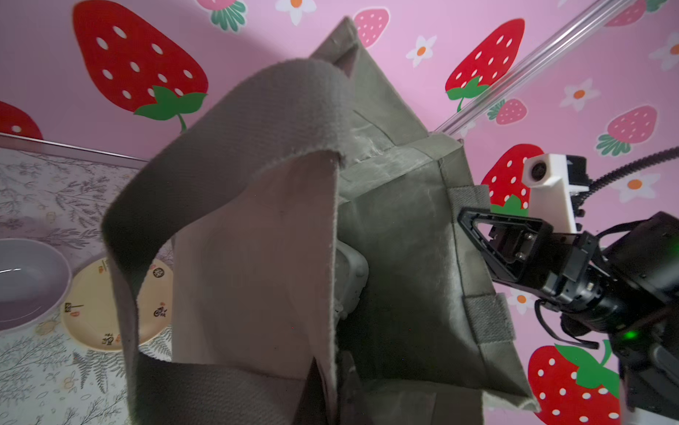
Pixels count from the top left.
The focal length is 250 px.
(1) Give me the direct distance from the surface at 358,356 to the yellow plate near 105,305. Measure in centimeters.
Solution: I get 41.3 centimeters.
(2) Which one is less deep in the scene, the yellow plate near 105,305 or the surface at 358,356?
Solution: The closer one is the surface at 358,356.
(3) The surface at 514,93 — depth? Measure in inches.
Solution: I'd estimate 25.4 inches.
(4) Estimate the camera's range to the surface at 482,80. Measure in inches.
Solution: 25.2 inches from the camera.
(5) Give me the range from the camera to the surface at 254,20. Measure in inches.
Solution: About 15.1 inches from the camera.
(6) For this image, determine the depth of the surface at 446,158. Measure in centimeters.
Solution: Its depth is about 25.7 centimeters.
